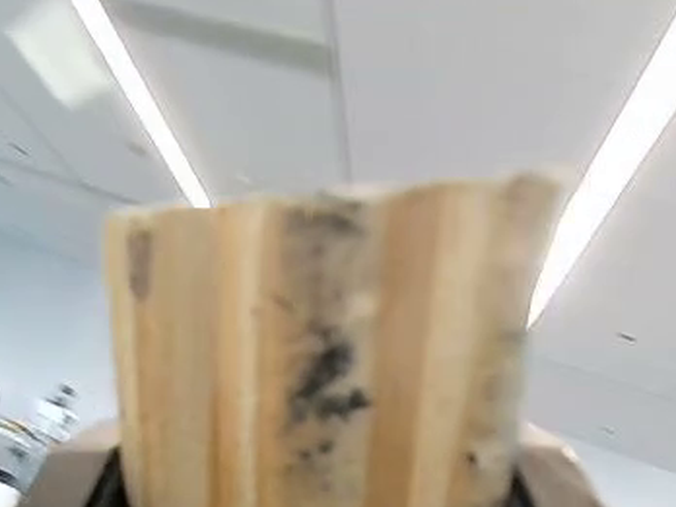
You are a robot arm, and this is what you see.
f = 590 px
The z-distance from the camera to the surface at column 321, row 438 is 0.063 m.
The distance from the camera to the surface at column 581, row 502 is 0.064 m.
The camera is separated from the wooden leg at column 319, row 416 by 0.063 m.
